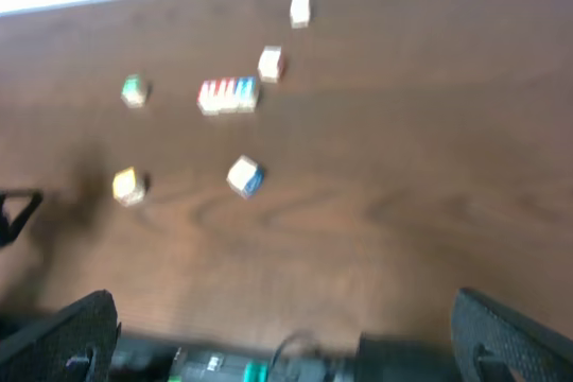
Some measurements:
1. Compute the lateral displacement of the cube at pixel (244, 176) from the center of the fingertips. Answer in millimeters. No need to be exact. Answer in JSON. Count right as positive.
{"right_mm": -47}
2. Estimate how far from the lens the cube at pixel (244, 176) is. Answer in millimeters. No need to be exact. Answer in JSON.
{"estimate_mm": 456}
